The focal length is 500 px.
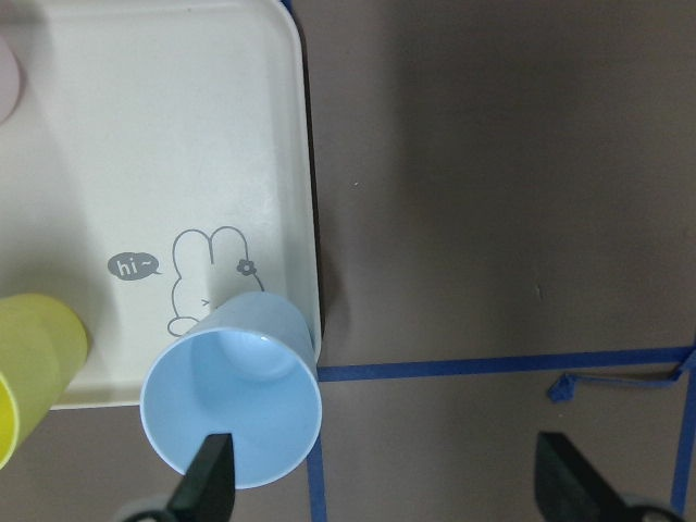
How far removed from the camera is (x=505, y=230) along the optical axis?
284 mm

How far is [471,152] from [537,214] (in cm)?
5.2

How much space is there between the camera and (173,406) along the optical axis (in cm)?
23.4

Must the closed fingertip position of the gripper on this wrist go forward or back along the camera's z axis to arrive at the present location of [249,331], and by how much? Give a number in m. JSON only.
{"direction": "forward", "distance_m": 0.045}

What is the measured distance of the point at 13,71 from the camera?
0.248 m

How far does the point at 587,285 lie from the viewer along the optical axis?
29.3 cm

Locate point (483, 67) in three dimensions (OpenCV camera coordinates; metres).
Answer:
(0.069, -0.101, 0.262)

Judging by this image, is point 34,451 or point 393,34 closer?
point 393,34

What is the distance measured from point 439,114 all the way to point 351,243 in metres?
0.083

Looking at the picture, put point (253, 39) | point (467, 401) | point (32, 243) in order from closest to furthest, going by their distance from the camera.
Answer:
point (253, 39), point (32, 243), point (467, 401)

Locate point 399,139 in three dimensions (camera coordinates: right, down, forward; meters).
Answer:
(0.026, -0.066, 0.270)

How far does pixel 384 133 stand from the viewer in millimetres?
269

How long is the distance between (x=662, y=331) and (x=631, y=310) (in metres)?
0.025

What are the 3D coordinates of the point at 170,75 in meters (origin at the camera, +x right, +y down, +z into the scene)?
(-0.092, -0.096, 0.257)

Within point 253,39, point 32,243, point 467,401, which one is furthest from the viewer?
point 467,401

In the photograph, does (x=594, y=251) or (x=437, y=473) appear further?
(x=437, y=473)

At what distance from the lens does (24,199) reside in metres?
0.271

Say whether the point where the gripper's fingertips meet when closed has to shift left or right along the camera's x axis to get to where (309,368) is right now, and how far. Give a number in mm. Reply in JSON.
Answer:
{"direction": "left", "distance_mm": 30}

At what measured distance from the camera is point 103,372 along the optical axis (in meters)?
0.299

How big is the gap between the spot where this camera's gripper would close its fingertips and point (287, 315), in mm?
109

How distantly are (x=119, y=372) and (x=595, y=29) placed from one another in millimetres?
324

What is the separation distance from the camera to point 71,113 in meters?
0.261

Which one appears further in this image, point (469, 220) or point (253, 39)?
point (469, 220)

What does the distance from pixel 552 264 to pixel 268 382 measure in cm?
17.8

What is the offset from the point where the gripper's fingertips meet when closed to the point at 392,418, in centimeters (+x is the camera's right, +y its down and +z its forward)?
(1.3, 3.8, 15.1)

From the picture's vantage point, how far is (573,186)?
0.278 m
